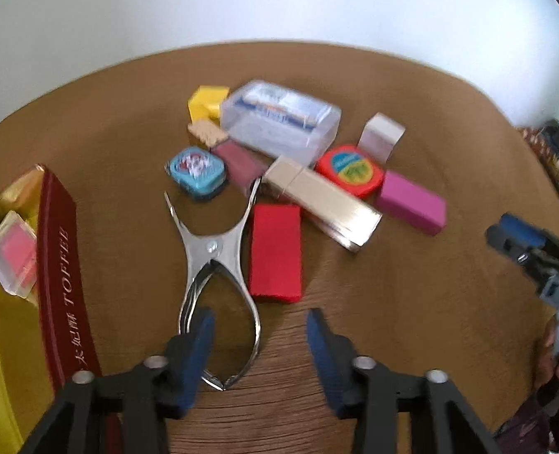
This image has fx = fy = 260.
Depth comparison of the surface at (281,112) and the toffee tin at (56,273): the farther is the surface at (281,112).
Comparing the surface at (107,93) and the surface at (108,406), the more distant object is the surface at (107,93).
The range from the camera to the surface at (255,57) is 314 millimeters.
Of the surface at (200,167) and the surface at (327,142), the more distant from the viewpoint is the surface at (327,142).
